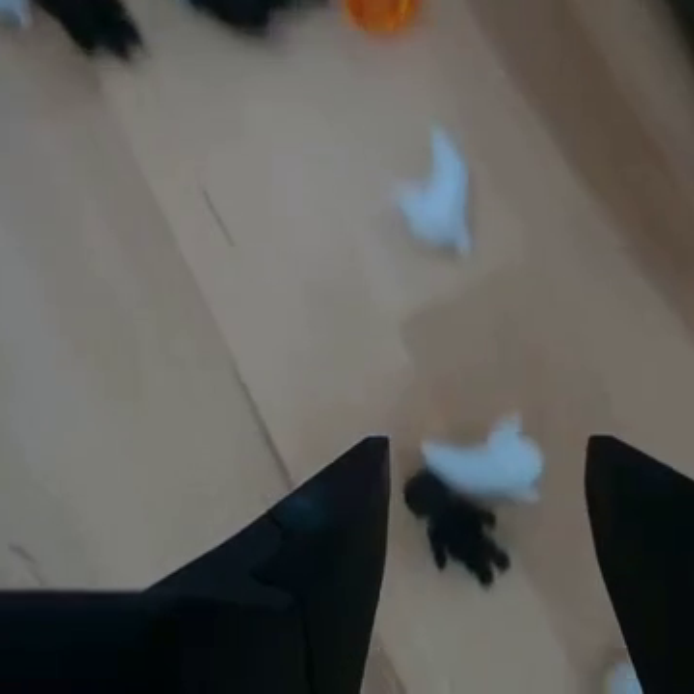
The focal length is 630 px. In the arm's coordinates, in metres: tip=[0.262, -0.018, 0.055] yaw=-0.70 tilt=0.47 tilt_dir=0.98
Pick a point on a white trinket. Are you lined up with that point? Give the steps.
White trinket: at (488, 463)
Where the gripper would land: (486, 441)
Error right in the picture ≈ 0.001 m
Error up in the picture ≈ -0.006 m
Picture right, in the arm's axes = (cos(yaw), sin(yaw)) = (cos(-0.70), sin(-0.70)) = (0.765, -0.644)
Picture up, in the arm's axes = (-sin(yaw), cos(yaw)) = (0.644, 0.765)
Move = error right · picture right + error up · picture up = 0.001 · (0.765, -0.644) + (-0.006) · (0.644, 0.765) = (-0.003, -0.005) m
New position = tip + move = (0.262, -0.018) + (-0.003, -0.005) = (0.259, -0.023) m
Distance to move = √((-0.003)² + (-0.005)²) = 0.006 m
Lined up (within 0.02 m)? 0.006 < 0.02, so yes
